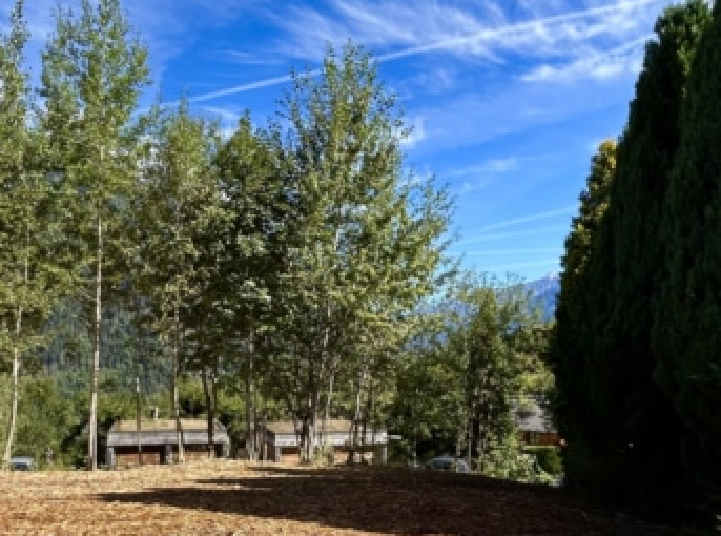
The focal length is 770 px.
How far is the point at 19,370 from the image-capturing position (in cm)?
1285

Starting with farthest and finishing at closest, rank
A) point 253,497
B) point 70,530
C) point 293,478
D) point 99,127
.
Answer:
point 99,127
point 293,478
point 253,497
point 70,530

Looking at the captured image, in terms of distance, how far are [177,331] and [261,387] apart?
5.74ft

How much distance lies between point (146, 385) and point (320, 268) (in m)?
8.14

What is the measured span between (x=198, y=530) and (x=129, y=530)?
0.36 metres

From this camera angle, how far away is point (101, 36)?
31.9ft

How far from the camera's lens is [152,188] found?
11.4m

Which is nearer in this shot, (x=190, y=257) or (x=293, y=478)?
(x=293, y=478)

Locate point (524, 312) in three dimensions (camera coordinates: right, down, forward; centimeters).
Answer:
(290, 88, 1482)

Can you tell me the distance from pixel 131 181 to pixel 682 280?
7.55 metres

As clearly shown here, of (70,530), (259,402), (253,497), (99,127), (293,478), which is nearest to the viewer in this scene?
(70,530)

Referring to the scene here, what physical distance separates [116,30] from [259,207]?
2.91m

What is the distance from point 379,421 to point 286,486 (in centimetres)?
1284

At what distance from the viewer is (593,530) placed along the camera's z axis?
478 centimetres

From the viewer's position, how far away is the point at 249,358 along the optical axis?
39.4 feet

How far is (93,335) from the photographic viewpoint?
10.9m

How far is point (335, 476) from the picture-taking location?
705 centimetres

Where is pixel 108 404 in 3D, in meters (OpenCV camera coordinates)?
(-11.90, 6.41, 34.22)

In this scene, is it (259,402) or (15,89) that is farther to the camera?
(259,402)

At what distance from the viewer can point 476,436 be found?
49.3ft

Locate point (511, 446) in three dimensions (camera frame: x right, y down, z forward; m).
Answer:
(2.40, 2.98, 12.97)

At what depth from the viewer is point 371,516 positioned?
15.7 feet

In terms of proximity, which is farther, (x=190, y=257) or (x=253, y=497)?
(x=190, y=257)
